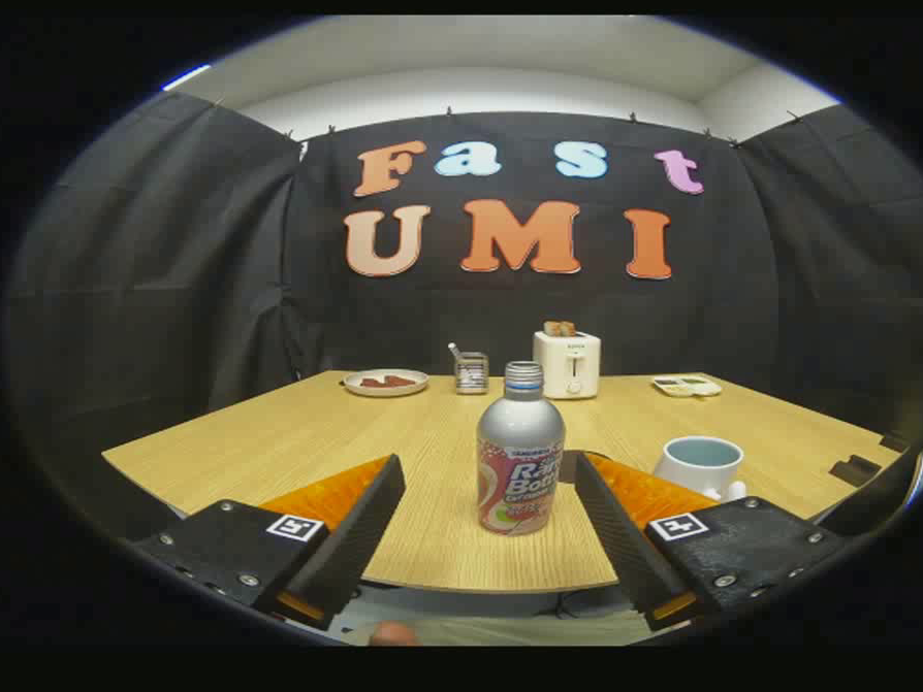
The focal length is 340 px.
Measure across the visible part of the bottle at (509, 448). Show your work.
Actual size ≈ 6.1 cm
Edge pixels: (477, 448), (563, 448)
Apparent size = 563 − 477 = 86 px
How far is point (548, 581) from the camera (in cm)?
17.6
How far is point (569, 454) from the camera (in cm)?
39.8
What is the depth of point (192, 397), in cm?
72.5
